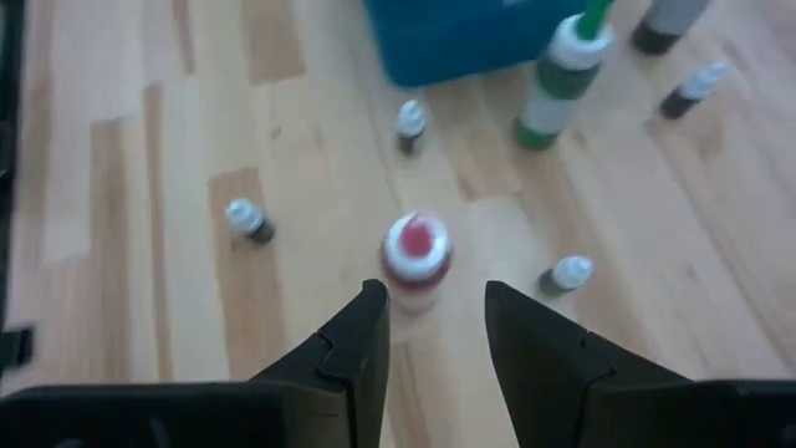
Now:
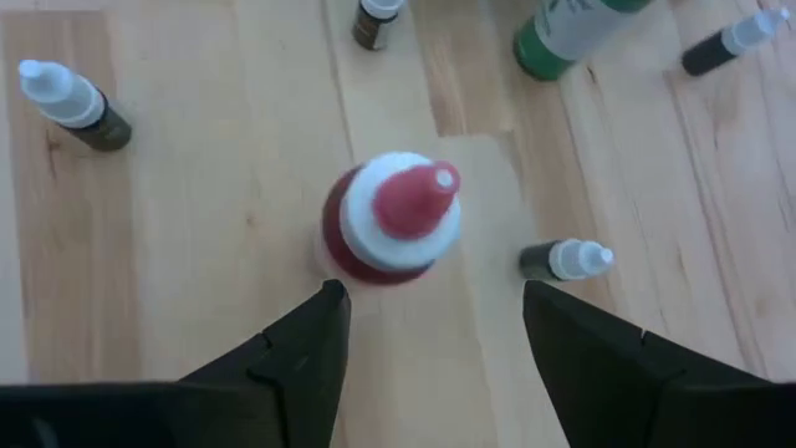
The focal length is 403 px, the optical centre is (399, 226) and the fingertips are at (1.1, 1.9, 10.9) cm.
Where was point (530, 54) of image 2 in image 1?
[523, 135]
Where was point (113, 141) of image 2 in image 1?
[265, 238]
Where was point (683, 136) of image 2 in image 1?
[672, 168]
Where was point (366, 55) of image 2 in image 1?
[408, 159]
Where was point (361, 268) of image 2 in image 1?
[401, 285]
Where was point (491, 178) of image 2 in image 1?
[509, 226]
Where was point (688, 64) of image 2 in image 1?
[666, 111]
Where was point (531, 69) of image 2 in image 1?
[528, 144]
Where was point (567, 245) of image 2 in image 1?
[562, 262]
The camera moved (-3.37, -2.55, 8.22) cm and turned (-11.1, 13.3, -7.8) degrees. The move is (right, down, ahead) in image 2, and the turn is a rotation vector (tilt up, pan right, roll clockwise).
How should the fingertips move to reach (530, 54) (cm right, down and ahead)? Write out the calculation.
Match in image 1: (523, 135)
Lens distortion: small
With the camera's turn undone = (523, 135) rotated by (11.1, -13.3, 7.8) degrees = (447, 67)
Shift in x = 447 - 530 = -83 px
Pixels from centre = 447 - 399 = 48 px
Depth = (focal length × move right - pixels from centre × move ahead) / shift = (403 × (-3.37) - 48 × 8.22) / (-83) = (-1358.11 - 394.56) / (-83) = -1752.67 / (-83) = 21.1 cm
Right of the camera = (x - centre x) × depth / focal length = (530 - 399) × 21.1 / 403 = 6.9 cm
Down from the camera = (y - centre y) × depth / focal length = (54 - 226) × 21.1 / 403 = -9.0 cm
From the fingertips = (right, down, depth) - fingertips = (6.9, -9.0, 21.1) - (1.1, 1.9, 10.9) = (5.8, -10.9, 10.2) cm
Would the fingertips close on that exact spot? no
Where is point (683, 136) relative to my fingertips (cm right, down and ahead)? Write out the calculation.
Match in image 1: (672, 168)
Lens distortion: small
With the camera's turn undone = (672, 168) rotated by (11.1, -13.3, 7.8) degrees = (569, 126)
Shift in x = 569 - 683 = -114 px
Pixels from centre = 569 - 399 = 170 px
Depth = (focal length × move right - pixels from centre × move ahead) / shift = (403 × (-3.37) - 170 × 8.22) / (-114) = (-1358.11 - 1397.4) / (-114) = -2755.51 / (-114) = 24.2 cm
Right of the camera ≈ 17.2 cm
Down from the camera ≈ -5.5 cm
From the fingertips = (right, down, depth) - fingertips = (17.2, -5.5, 24.2) - (1.1, 1.9, 10.9) = (16.1, -7.4, 13.3) cm
Would the fingertips close on that exact spot? no
